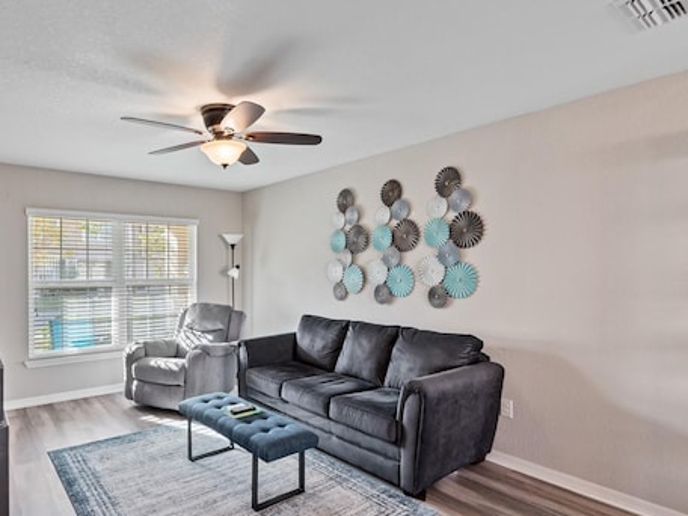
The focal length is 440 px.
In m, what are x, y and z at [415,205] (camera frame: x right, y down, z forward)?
(0.61, -0.45, 3.95)

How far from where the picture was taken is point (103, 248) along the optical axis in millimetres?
4761

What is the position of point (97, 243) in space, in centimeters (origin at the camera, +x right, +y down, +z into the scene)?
(-281, -16, 472)

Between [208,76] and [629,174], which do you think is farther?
[629,174]

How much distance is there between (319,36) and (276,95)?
0.72 meters

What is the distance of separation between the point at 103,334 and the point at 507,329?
165 inches

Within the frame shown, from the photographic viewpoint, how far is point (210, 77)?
95.0 inches

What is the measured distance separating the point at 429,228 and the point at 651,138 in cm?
154

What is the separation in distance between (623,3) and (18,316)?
522 centimetres

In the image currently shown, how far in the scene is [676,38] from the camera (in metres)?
2.28

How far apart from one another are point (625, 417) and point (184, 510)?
2.68m

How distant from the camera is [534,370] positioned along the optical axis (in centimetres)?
316

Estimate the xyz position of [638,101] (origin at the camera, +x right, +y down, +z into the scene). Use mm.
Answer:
(1720, -915, 2816)

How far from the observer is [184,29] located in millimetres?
1944

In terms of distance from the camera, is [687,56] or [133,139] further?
[133,139]

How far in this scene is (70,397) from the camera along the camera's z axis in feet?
14.4

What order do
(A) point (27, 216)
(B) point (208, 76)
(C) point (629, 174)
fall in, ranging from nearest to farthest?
(B) point (208, 76) → (C) point (629, 174) → (A) point (27, 216)

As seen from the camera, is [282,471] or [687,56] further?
[282,471]

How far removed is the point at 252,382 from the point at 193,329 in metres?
1.23

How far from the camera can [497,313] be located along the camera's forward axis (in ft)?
11.1

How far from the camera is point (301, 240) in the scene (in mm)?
5152

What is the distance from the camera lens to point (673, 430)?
2613 millimetres

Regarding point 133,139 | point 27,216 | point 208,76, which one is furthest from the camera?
point 27,216
